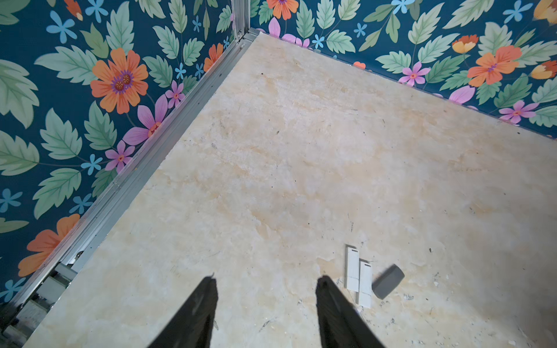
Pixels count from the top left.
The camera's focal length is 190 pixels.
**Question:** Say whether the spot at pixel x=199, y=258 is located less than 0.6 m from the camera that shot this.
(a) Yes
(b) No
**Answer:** a

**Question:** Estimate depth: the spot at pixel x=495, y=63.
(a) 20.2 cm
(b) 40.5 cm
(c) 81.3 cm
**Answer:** b

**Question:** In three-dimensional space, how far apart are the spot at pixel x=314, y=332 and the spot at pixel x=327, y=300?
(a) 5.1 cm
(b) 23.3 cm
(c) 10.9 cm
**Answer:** b

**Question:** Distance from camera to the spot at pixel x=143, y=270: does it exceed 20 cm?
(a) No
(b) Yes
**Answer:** b

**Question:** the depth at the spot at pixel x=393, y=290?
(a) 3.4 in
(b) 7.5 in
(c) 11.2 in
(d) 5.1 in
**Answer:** c

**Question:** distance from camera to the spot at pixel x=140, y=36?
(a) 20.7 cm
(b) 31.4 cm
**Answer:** b

